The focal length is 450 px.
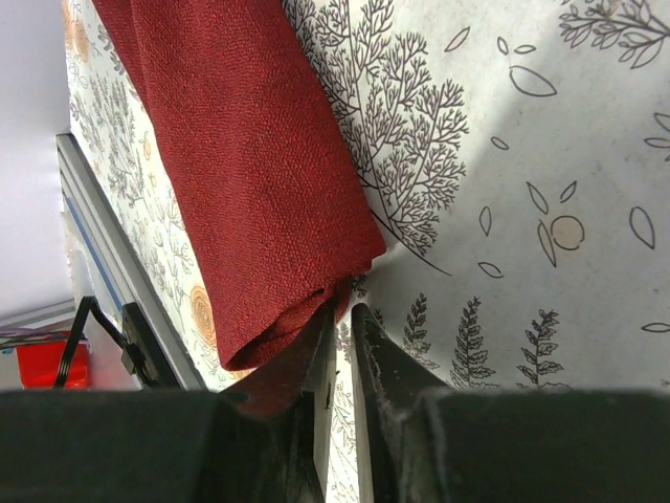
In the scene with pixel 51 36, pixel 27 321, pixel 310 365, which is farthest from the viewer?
pixel 27 321

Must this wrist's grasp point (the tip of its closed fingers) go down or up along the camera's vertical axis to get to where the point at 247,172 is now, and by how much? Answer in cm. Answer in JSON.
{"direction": "up", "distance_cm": 4.4}

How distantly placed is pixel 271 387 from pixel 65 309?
67.6 cm

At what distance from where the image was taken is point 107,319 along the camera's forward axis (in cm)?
45.9

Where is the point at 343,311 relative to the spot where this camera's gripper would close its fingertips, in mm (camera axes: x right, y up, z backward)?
(0, 0, -3)

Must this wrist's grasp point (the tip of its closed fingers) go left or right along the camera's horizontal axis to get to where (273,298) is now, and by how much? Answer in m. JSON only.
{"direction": "left", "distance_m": 0.021}

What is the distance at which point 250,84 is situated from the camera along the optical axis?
0.449 ft

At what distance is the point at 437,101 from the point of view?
111 millimetres

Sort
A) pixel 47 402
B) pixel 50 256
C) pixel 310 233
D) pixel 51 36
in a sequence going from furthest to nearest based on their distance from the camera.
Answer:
pixel 50 256
pixel 51 36
pixel 310 233
pixel 47 402

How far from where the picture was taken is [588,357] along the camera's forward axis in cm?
9.6

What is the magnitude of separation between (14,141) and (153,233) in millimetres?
256

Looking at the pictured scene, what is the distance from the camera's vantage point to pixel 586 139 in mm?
87

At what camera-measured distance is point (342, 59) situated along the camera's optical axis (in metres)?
0.13

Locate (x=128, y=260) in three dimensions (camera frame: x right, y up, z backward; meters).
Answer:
(-0.168, -0.007, -0.370)

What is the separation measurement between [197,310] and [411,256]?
18.1 centimetres

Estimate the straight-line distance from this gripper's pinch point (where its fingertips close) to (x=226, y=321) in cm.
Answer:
4.3

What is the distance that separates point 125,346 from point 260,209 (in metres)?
0.30

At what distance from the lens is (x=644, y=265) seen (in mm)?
84

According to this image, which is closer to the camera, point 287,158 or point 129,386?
point 287,158

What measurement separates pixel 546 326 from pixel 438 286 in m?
0.03

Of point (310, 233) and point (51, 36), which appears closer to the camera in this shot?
point (310, 233)

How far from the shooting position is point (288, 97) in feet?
0.43

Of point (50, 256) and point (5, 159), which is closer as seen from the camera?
point (5, 159)

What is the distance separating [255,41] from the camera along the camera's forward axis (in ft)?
0.45

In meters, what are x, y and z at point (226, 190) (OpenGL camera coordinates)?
(-0.036, 0.020, -0.153)

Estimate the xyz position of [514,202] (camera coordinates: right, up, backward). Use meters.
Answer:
(0.041, 0.011, -0.101)

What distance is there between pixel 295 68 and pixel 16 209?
0.49 metres
